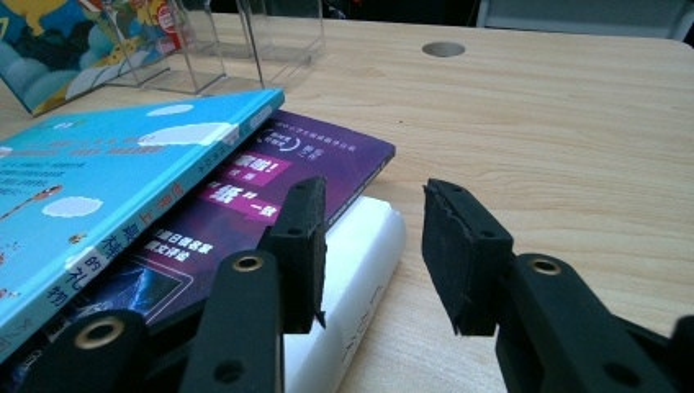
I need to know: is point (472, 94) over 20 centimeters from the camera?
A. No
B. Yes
B

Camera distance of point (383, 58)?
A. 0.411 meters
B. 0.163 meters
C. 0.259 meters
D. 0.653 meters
A

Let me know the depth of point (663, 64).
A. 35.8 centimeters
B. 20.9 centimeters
A

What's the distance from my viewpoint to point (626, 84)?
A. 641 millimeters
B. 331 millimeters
B

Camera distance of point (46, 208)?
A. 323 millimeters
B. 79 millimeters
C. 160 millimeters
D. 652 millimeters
C

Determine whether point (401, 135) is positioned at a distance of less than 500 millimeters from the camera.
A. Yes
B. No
A

